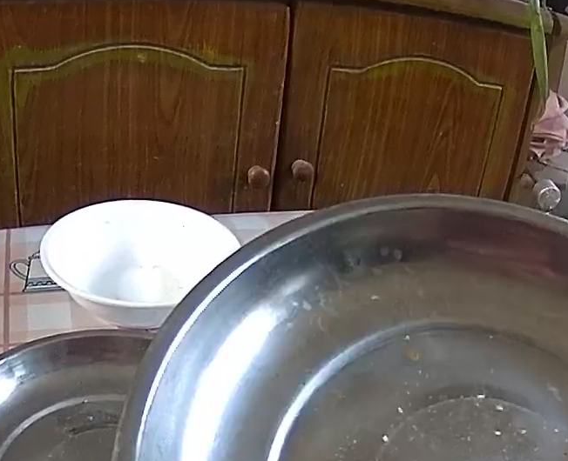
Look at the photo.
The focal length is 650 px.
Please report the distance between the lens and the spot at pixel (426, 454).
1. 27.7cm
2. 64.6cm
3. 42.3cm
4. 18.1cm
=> 4.
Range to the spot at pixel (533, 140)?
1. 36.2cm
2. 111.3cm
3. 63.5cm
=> 2.
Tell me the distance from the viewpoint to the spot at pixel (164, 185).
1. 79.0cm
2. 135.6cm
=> 1.
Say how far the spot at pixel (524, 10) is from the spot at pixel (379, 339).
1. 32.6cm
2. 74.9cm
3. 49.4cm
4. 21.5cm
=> 2.
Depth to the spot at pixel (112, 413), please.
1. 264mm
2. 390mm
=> 2.
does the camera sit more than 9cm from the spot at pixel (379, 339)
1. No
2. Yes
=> 2.
